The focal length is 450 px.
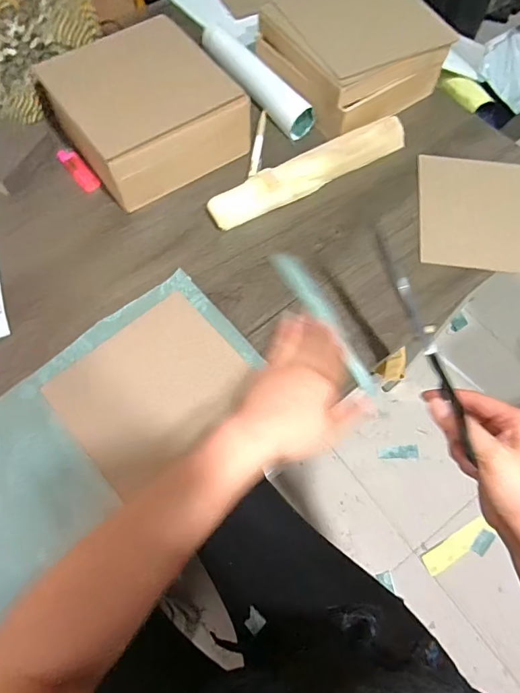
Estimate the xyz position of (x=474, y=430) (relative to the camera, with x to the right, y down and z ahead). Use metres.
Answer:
(0.167, 0.065, 0.347)

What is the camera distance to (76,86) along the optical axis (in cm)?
56.8

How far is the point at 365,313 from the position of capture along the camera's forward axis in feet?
1.680

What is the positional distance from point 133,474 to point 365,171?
0.473 meters

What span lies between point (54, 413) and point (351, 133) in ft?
1.662

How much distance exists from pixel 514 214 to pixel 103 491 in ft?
1.914

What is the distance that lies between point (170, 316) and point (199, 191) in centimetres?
18.2

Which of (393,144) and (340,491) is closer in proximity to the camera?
(393,144)

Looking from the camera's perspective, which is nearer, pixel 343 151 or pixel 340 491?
pixel 343 151

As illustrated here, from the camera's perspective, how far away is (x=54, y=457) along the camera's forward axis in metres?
0.434

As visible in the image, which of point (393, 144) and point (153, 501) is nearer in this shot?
point (153, 501)

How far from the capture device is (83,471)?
0.428 m

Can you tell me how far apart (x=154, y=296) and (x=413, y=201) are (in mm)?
351

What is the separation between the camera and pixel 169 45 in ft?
1.847

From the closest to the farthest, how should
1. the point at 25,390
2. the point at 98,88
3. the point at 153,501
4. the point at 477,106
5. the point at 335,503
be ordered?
the point at 153,501, the point at 25,390, the point at 98,88, the point at 477,106, the point at 335,503

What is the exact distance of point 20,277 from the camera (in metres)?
0.529

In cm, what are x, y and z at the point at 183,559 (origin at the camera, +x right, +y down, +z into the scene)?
(-5.6, 15.8, 32.8)

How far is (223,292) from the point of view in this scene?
1.698 ft

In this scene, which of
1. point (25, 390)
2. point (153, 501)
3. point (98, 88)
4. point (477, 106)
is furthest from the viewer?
point (477, 106)

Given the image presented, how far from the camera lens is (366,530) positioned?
1.078 metres

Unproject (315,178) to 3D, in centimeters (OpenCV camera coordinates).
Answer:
(7.1, -21.4, 57.8)

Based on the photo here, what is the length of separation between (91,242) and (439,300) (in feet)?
1.404

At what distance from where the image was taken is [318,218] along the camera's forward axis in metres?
0.570
